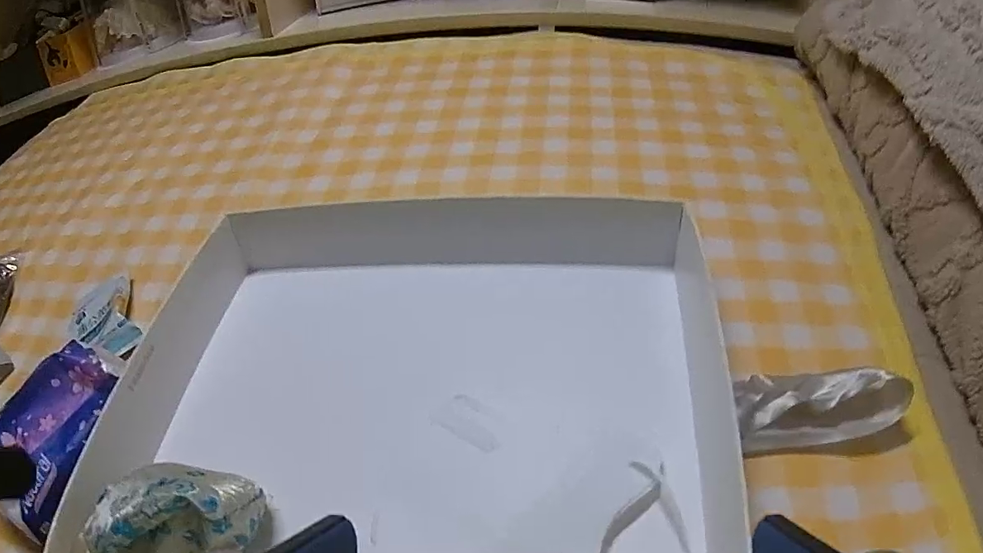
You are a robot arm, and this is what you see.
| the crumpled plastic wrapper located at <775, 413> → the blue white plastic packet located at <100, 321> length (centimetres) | 47.5 |
